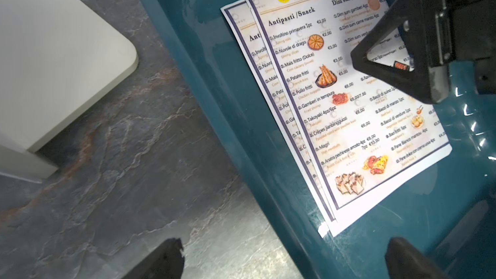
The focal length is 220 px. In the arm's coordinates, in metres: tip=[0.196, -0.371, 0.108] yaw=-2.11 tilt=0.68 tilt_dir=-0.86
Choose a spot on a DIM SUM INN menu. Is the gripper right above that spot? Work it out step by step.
DIM SUM INN menu: pixel (372, 137)
Spot straight below the gripper: (251, 210)
Gap right in the image ≈ 0.113 m
Gap up in the image ≈ 0.059 m
Image right, in the arm's axes = (cos(yaw), sin(yaw)) = (cos(-2.11), sin(-2.11)) = (-0.513, -0.858)
Image up, in the arm's axes = (-sin(yaw), cos(yaw)) = (0.858, -0.513)
Move = gap right · image right + gap up · image up = 0.113 · (-0.513, -0.858) + 0.059 · (0.858, -0.513) = (-0.007, -0.127) m
Target = tip + move = (0.196, -0.371) + (-0.007, -0.127) = (0.189, -0.498) m
Distance to move = √((-0.007)² + (-0.127)²) = 0.127 m
Lined up (within 0.02 m)? 0.127 ≥ 0.02, so no
